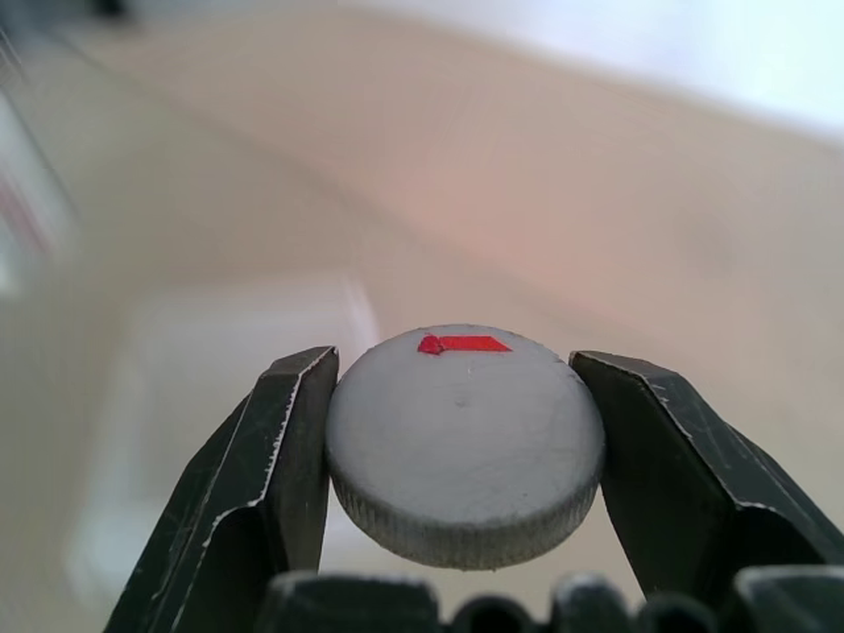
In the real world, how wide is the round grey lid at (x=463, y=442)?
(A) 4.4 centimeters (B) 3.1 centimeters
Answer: A
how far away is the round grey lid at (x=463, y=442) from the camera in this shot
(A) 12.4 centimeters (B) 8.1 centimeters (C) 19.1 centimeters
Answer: B
